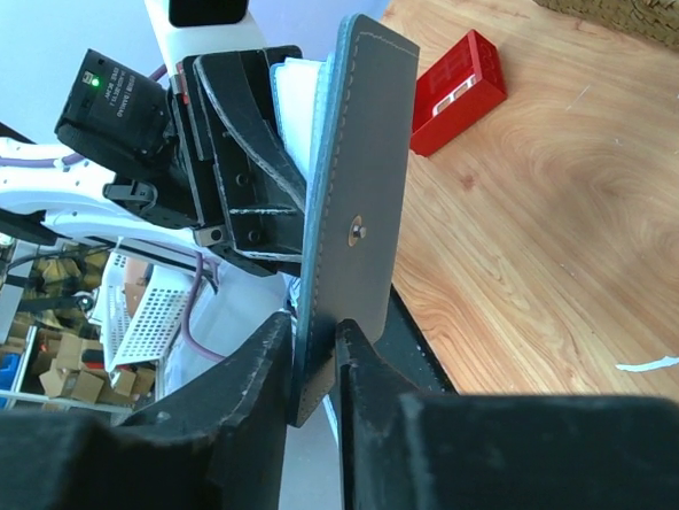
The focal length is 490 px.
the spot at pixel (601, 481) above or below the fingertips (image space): below
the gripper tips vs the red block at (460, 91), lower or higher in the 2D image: lower
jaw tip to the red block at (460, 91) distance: 343 mm
